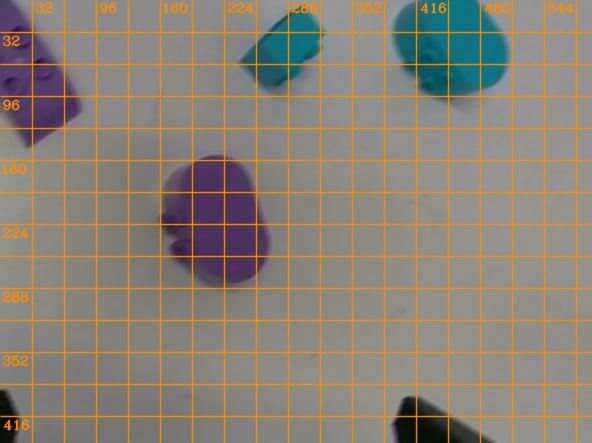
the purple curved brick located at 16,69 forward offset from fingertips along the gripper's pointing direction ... 19 centimeters
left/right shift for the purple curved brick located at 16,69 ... Left 9 centimeters
